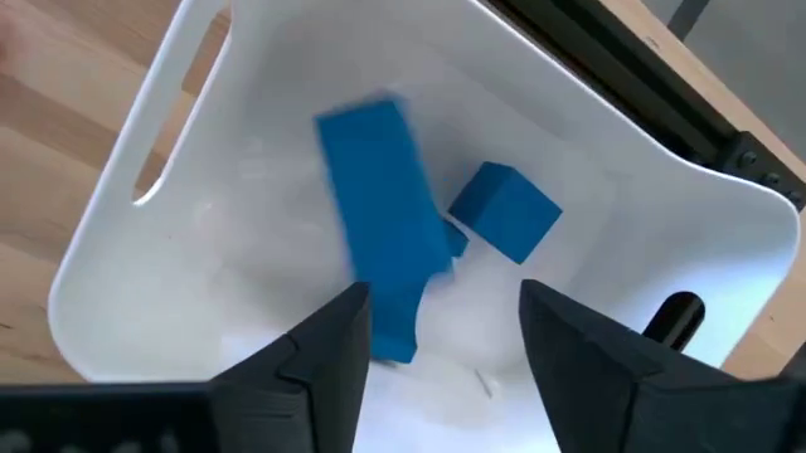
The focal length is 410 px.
How far back from the lens is the blue block at (501, 206) (millimeters)? Answer in JSON.

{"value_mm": 165}

How far is it from the blue block at (501, 206) over to the white bin at (203, 264) (millimeters)? Answer in JSON.

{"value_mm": 132}

check: width of the blue block at (501, 206) < 20 mm? Answer in JSON.

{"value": false}

